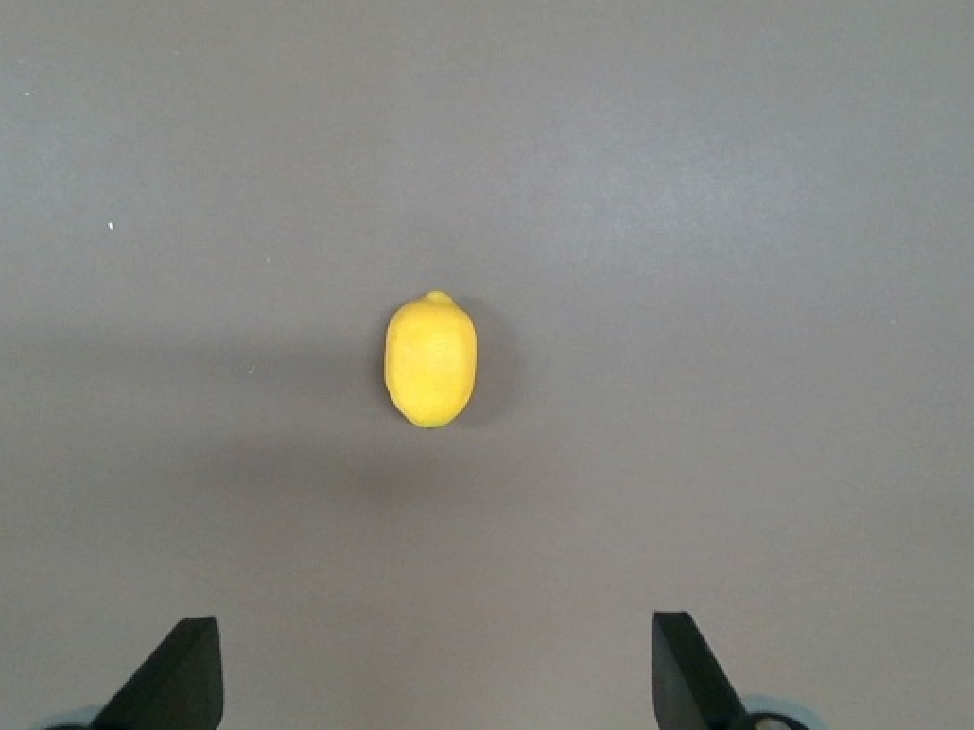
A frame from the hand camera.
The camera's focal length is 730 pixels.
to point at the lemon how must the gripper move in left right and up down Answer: left: 2 centimetres, up: 4 centimetres
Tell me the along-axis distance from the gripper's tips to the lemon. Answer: around 32 centimetres
